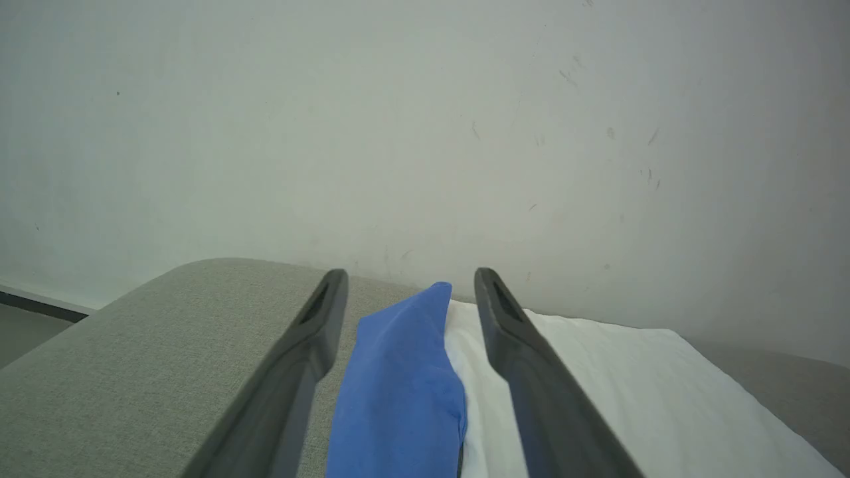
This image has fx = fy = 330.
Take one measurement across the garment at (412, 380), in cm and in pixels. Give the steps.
Real size ≈ 9.8 cm
Edge pixels: (342, 380), (459, 380)
Apparent size = 459 - 342 = 117 px
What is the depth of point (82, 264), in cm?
74.0
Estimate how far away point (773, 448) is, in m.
0.234
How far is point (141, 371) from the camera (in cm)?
27.2
